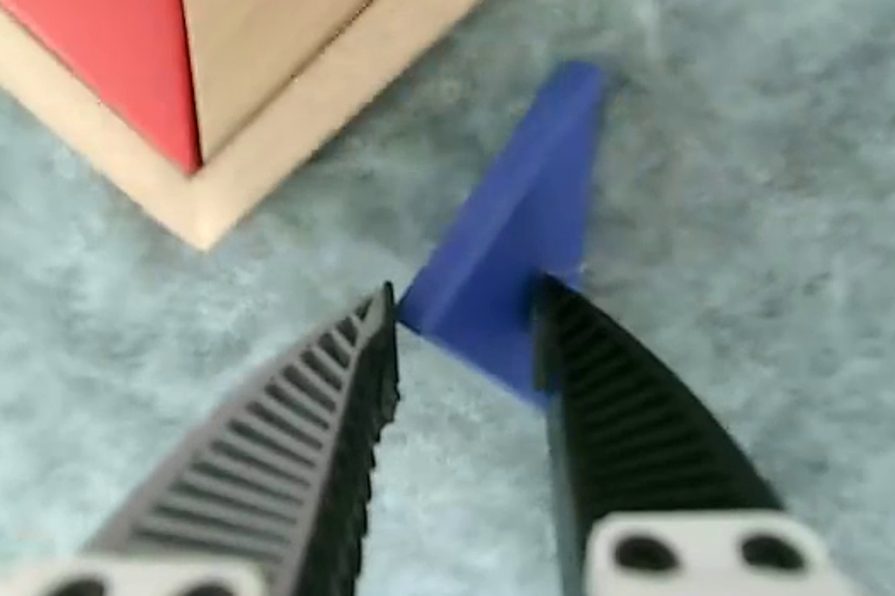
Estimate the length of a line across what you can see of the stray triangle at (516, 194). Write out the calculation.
Real span ≈ 4.7 cm
Edge pixels: (469, 362), (550, 76)
Apparent span = sqrt((550 - 469)^2 + (362 - 76)^2) = 297 px
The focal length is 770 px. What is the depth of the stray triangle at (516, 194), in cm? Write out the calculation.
Depth = focal length * real span / apparent span = 770 * 4.7 / 297 = 12.2 cm
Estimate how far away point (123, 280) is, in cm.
13.6
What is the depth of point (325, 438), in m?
0.091
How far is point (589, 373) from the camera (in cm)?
10.3
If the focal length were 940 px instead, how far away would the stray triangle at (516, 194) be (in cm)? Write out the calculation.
Depth = focal length * real span / apparent span = 940 * 4.7 / 297 = 14.9 cm
